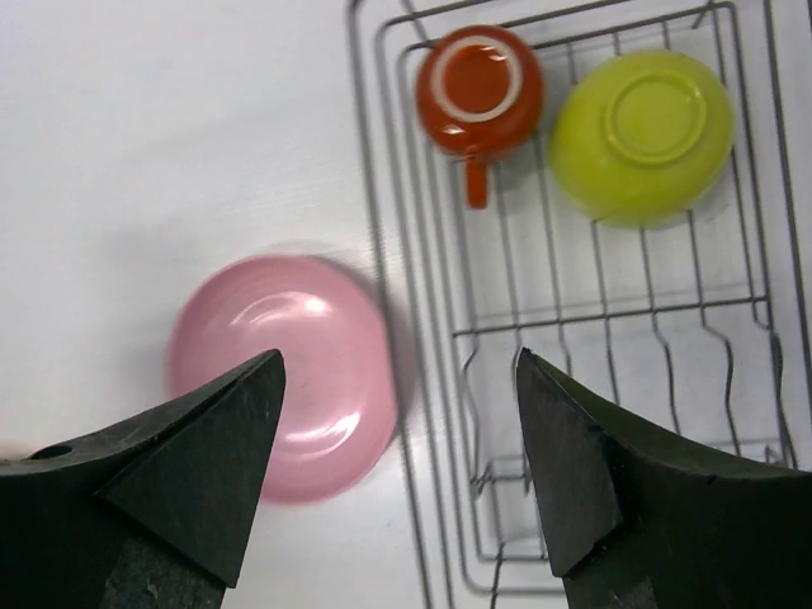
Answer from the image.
the red-brown mug measured width (centimeters): 7.8
distance camera to the dish rack (centimeters): 36.1
true distance the dish rack near (609, 317) to the lime-green bowl near (641, 133) (centimeters): 13.4
the lime-green bowl depth from viewpoint (centimeters): 28.1
measured depth of the red-brown mug (centimeters): 29.5
